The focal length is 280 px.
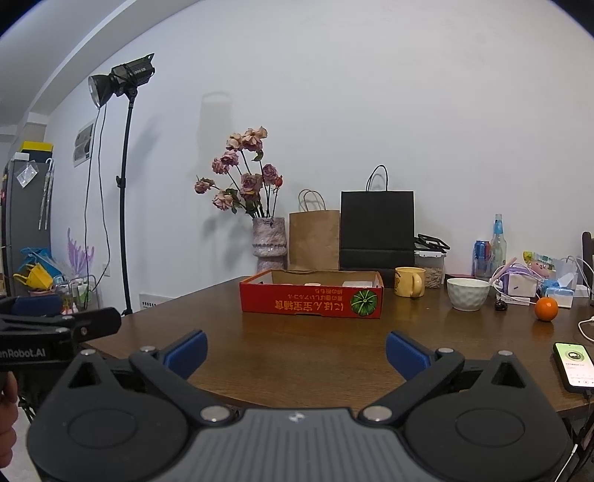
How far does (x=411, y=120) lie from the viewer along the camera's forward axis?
88.9 centimetres

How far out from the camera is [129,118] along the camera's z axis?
0.934 metres

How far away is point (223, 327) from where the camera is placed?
54.7cm

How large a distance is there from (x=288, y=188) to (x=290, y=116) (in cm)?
32.0

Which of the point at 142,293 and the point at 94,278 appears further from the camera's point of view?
the point at 94,278

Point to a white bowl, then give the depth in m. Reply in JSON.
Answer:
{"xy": [468, 294], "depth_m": 0.570}

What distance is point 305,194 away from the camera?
1068 mm

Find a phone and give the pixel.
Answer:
(574, 365)

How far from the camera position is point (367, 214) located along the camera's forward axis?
35.51 inches

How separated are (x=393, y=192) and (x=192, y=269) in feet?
3.246

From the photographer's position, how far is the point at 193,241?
4.207 feet

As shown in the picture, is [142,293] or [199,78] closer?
[199,78]

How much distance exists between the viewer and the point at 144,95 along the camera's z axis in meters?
1.303

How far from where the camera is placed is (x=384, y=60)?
0.872 meters

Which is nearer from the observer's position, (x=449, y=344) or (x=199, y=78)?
(x=449, y=344)

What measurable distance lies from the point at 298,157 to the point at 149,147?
93.2cm

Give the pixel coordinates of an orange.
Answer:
[546, 309]

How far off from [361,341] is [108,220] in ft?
5.877

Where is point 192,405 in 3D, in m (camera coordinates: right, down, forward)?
(-0.026, 0.034, 0.057)

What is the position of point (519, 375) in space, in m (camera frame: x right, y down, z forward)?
(0.070, 0.034, 0.061)

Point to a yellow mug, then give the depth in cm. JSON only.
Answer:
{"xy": [408, 282], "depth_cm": 75.0}
